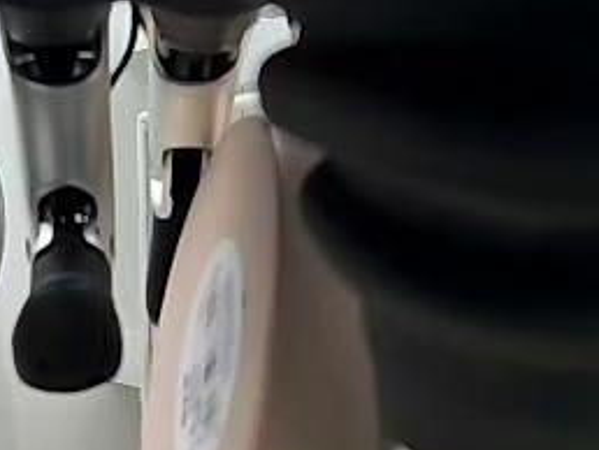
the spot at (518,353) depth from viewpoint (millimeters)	63
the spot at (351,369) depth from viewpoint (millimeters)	89
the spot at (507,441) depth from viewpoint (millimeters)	69
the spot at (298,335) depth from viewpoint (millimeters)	88
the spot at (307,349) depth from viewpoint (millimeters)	88
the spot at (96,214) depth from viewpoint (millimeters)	144
